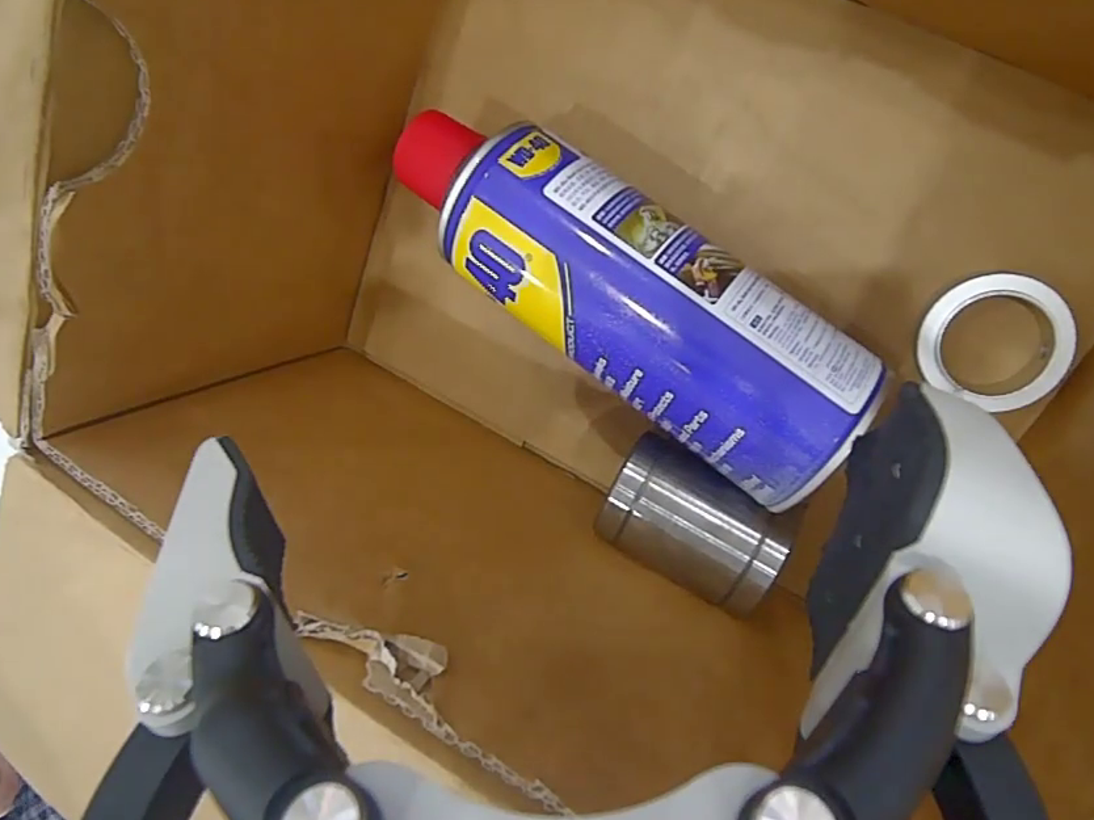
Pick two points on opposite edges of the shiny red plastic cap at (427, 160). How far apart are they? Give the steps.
True size ≈ 3.0 cm
Edges: (410, 187), (454, 119)
Size in the image = √((454 - 410)² + (187 - 119)²) = 81 px
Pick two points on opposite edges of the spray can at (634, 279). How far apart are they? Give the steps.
True size ≈ 6.0 cm
Edges: (574, 361), (679, 220)
Size in the image = √((679 - 574)² + (361 - 220)²) = 176 px
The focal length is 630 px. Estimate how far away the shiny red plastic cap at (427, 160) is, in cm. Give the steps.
Depth = focal length × true size / size in the image = 630 × 3.0 / 81 = 23.3 cm
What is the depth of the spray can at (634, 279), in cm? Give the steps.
Depth = focal length × true size / size in the image = 630 × 6.0 / 176 = 21.5 cm
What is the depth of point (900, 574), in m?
0.079
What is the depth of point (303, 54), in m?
0.212
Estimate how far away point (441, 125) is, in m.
0.230
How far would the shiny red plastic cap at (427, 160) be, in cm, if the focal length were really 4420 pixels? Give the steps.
Depth = focal length × true size / size in the image = 4420 × 3.0 / 81 = 163.7 cm
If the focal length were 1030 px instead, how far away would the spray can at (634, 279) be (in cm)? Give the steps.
Depth = focal length × true size / size in the image = 1030 × 6.0 / 176 = 35.1 cm
